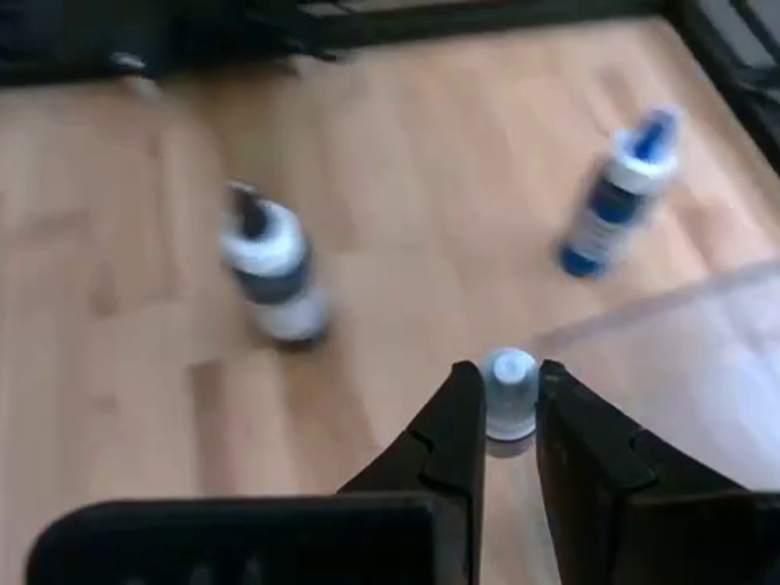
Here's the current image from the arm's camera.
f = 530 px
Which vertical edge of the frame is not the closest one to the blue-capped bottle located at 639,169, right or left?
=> left
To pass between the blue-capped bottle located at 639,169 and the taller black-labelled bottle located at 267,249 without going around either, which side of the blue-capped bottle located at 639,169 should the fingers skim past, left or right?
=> left
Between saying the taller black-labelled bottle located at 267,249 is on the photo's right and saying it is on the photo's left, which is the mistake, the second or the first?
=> the first
